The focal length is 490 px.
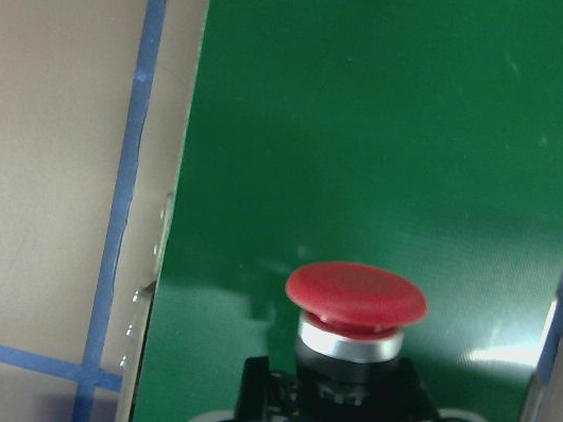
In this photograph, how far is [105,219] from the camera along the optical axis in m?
0.27

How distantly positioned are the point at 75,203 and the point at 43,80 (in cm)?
6.6

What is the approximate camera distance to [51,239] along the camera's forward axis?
26.9 centimetres

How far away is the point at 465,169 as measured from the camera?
0.18 m

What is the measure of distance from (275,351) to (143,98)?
148 mm

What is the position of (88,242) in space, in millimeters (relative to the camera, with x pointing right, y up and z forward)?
(-104, -17, 268)

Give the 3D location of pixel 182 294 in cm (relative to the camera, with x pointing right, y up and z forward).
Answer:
(-3.9, -3.3, 19.3)

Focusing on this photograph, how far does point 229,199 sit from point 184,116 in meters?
0.09

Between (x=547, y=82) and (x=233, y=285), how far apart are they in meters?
0.14

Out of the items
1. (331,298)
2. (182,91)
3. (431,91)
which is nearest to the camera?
(331,298)

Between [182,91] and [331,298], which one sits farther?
[182,91]

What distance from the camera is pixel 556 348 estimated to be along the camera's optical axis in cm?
26.0

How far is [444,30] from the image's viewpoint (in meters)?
0.17

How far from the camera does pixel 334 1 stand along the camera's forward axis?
0.18 metres

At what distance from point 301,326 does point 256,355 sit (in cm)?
5.8

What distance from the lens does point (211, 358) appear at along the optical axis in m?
0.20

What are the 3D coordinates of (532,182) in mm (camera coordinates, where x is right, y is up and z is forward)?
(91, 10, 178)

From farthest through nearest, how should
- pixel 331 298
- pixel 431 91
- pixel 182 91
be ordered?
pixel 182 91
pixel 431 91
pixel 331 298

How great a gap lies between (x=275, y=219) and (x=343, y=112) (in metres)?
0.05

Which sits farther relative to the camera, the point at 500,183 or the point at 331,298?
the point at 500,183

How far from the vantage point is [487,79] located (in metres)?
0.17

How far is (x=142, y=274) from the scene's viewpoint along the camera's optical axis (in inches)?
10.55

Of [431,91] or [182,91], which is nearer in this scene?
[431,91]
